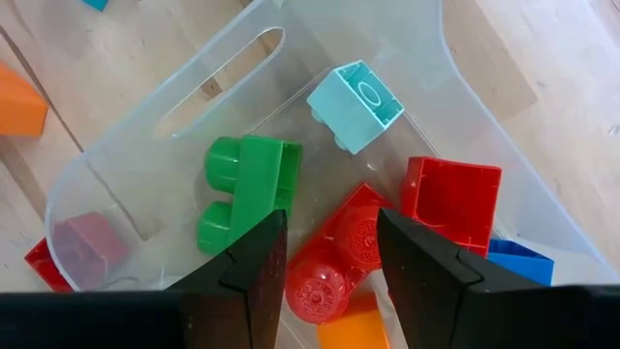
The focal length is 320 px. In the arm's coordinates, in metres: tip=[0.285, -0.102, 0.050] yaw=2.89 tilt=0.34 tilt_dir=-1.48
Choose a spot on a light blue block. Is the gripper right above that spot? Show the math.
Light blue block: at (356, 105)
Going straight down, the gripper lands at: (340, 211)
Error right in the picture ≈ 0.006 m
Error up in the picture ≈ 0.046 m
Picture right, in the arm's axes = (cos(yaw), sin(yaw)) = (cos(2.89), sin(2.89)) = (-0.969, 0.249)
Picture up, in the arm's axes = (-sin(yaw), cos(yaw)) = (-0.249, -0.969)
Move = error right · picture right + error up · picture up = 0.006 · (-0.969, 0.249) + 0.046 · (-0.249, -0.969) = (-0.017, -0.043) m
New position = tip + move = (0.285, -0.102) + (-0.017, -0.043) = (0.268, -0.145) m
Distance to move = √((-0.017)² + (-0.043)²) = 0.046 m
Lined up (within 0.02 m)? 0.046 ≥ 0.02, so no
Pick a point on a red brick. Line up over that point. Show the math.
Red brick: at (333, 262)
Going straight down, the gripper lands at: (340, 211)
Error right in the picture ≈ -0.002 m
Error up in the picture ≈ -0.019 m
Picture right, in the arm's axes = (cos(yaw), sin(yaw)) = (cos(2.89), sin(2.89)) = (-0.969, 0.249)
Picture up, in the arm's axes = (-sin(yaw), cos(yaw)) = (-0.249, -0.969)
Move = error right · picture right + error up · picture up = -0.002 · (-0.969, 0.249) + (-0.019) · (-0.249, -0.969) = (0.007, 0.018) m
New position = tip + move = (0.285, -0.102) + (0.007, 0.018) = (0.292, -0.084) m
Distance to move = √(0.007² + 0.018²) = 0.019 m
Lined up already (within 0.02 m)? 0.019 < 0.02, so yes
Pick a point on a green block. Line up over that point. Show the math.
Green block: at (246, 189)
Going straight down, the gripper lands at: (340, 211)
Error right in the picture ≈ -0.040 m
Error up in the picture ≈ 0.010 m
Picture right, in the arm's axes = (cos(yaw), sin(yaw)) = (cos(2.89), sin(2.89)) = (-0.969, 0.249)
Picture up, in the arm's axes = (-sin(yaw), cos(yaw)) = (-0.249, -0.969)
Move = error right · picture right + error up · picture up = -0.040 · (-0.969, 0.249) + 0.010 · (-0.249, -0.969) = (0.036, -0.020) m
New position = tip + move = (0.285, -0.102) + (0.036, -0.020) = (0.321, -0.122) m
Distance to move = √(0.036² + (-0.020)²) = 0.041 m
Lined up already (within 0.02 m)? 0.041 ≥ 0.02, so no
